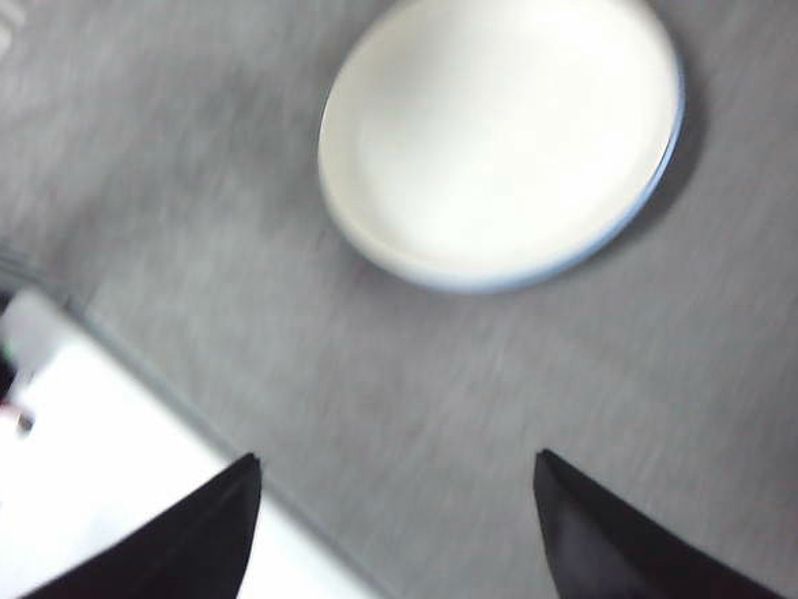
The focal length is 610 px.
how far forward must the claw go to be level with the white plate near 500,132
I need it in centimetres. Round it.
28 cm in the pointing direction.
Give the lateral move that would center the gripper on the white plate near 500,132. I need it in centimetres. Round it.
6 cm to the right.
